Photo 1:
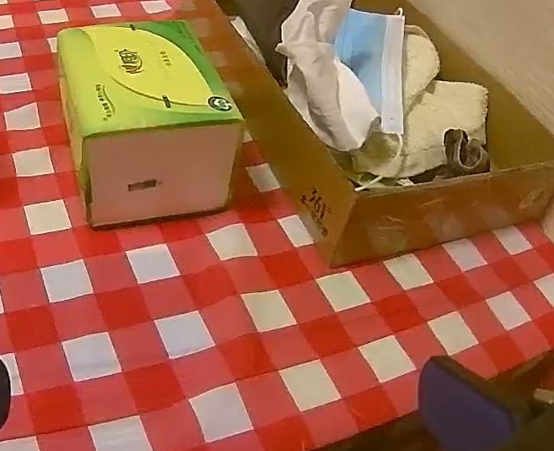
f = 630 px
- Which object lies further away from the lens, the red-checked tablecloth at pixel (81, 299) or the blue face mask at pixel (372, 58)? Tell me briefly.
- Farther: the blue face mask
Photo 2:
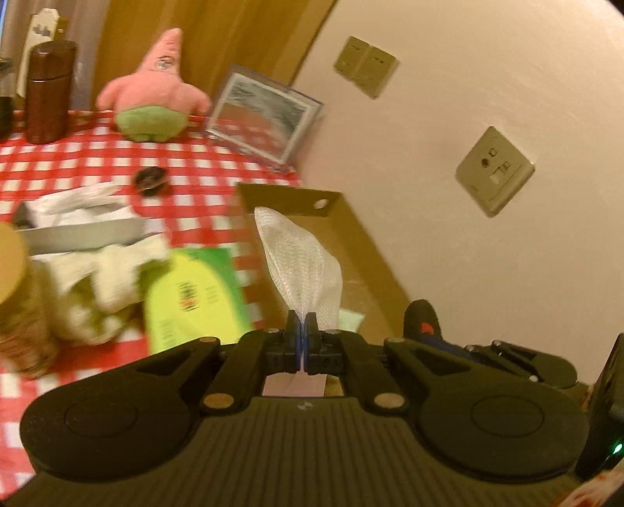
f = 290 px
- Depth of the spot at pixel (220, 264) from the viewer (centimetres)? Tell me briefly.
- Close to 29.7 centimeters.
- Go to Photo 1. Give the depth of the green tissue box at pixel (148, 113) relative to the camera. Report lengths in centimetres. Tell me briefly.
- Roughly 35.3 centimeters from the viewpoint.
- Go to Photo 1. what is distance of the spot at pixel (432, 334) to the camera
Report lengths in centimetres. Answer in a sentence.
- It's about 39.1 centimeters away.
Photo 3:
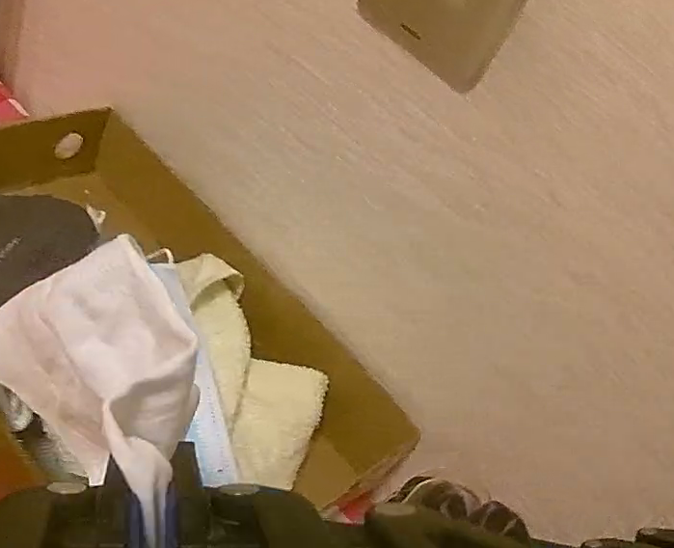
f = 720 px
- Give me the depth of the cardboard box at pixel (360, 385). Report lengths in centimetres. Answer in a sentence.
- I'd say 44.9 centimeters.
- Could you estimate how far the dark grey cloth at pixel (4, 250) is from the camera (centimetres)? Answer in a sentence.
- It's about 32.5 centimeters away.
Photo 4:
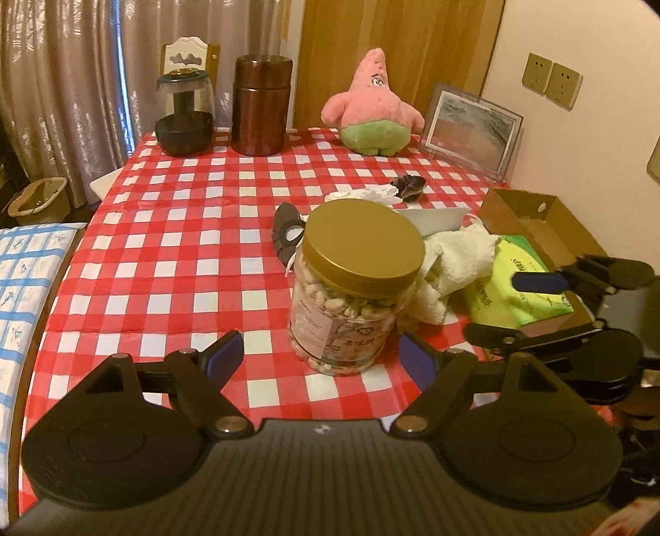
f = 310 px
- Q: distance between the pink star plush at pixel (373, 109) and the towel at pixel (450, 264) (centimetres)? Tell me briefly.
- roughly 39.2 centimeters
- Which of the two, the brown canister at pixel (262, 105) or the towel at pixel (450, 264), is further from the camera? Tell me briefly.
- Looks like the brown canister.
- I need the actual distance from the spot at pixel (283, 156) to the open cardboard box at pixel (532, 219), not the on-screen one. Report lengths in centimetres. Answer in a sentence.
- They're about 53.5 centimeters apart.
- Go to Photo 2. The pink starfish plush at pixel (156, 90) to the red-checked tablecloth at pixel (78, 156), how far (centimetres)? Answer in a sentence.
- The distance is about 19.3 centimeters.
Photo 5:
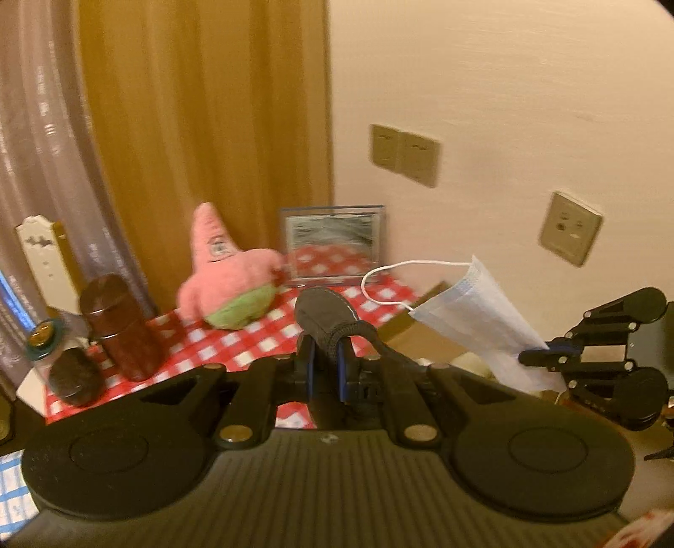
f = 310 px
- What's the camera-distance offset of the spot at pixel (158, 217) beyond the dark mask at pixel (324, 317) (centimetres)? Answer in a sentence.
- Depth difference is 39.2 centimeters.
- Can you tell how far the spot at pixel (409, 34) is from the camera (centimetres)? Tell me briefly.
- 41.8 centimeters from the camera.
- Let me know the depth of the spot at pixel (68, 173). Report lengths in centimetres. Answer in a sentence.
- I'd say 93.7 centimeters.
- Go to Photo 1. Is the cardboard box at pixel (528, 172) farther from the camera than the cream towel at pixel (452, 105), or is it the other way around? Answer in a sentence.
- The cream towel is the farther one.
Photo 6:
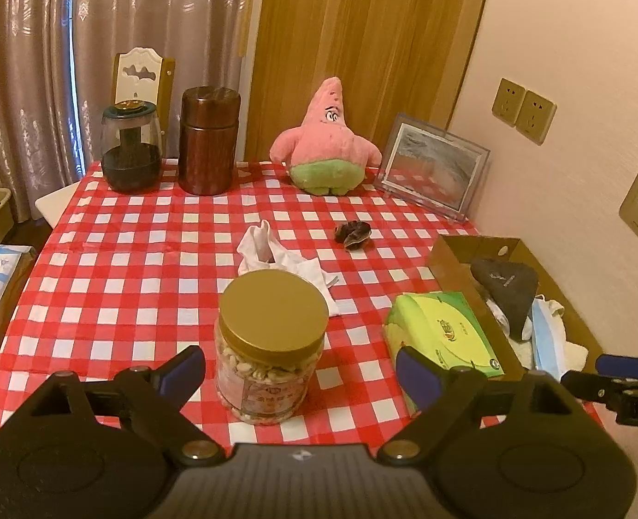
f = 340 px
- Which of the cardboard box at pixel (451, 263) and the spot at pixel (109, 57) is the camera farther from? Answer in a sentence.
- The spot at pixel (109, 57) is further.
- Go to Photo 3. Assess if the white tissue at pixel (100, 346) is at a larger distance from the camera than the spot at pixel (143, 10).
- no
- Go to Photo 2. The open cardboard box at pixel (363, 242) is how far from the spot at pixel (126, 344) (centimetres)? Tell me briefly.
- 39.8 centimeters or so.
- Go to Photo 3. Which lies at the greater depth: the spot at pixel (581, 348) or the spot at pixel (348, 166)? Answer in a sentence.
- It would be the spot at pixel (348, 166).
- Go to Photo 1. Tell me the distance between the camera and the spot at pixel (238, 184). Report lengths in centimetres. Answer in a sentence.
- Its depth is about 45.3 centimeters.
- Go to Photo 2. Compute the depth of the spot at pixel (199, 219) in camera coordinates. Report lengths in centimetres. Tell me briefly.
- 43.9 centimeters or so.
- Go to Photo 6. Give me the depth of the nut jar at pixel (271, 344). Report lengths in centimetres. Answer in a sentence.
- The camera is 25.6 centimeters from the nut jar at pixel (271, 344).
